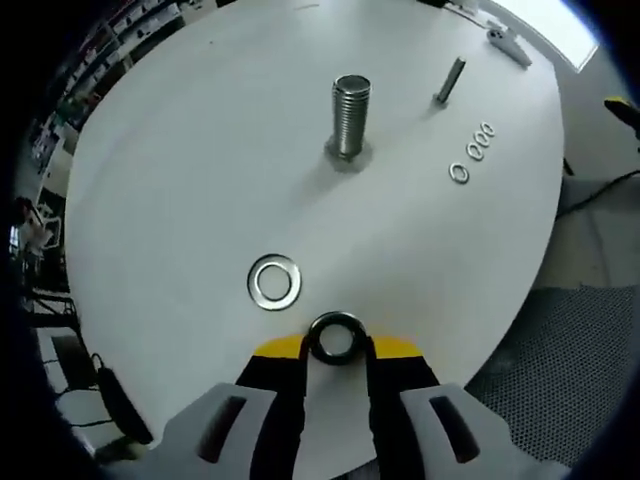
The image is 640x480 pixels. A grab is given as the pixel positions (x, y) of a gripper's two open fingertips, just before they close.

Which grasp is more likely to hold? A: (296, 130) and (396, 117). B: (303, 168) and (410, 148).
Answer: A

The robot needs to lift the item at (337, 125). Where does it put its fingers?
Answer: [[314, 121], [383, 126]]

